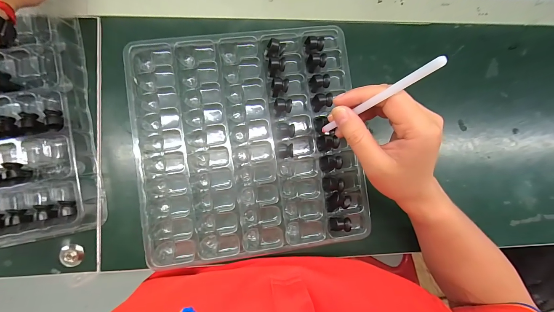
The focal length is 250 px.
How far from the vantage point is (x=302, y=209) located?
301 millimetres

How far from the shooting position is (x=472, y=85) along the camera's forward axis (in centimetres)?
34.0

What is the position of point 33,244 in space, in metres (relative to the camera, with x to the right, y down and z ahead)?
(-0.276, 0.100, 0.285)

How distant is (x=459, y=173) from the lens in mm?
333

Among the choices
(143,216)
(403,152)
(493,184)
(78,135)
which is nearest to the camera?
(403,152)

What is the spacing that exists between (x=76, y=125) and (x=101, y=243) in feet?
0.46

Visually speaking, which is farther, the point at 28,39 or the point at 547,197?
the point at 547,197

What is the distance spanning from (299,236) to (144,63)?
0.911ft

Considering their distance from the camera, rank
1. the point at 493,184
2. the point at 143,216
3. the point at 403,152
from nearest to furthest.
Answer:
the point at 403,152
the point at 143,216
the point at 493,184

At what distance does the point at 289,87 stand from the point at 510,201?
329mm

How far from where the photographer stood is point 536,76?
13.80 inches

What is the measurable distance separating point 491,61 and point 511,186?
0.571ft

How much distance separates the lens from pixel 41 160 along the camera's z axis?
0.28 metres

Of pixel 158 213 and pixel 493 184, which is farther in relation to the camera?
pixel 493 184

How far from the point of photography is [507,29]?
358mm

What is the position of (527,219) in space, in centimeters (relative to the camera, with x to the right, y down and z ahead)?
(33.1, 8.4, 33.2)

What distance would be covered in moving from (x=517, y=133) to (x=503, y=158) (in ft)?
0.14

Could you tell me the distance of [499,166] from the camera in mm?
339

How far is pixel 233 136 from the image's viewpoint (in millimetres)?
306

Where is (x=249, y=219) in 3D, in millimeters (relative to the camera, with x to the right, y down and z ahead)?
(-33, 76, 303)

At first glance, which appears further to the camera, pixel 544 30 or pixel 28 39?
pixel 544 30

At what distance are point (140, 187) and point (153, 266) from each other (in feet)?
0.28

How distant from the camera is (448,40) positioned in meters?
0.34
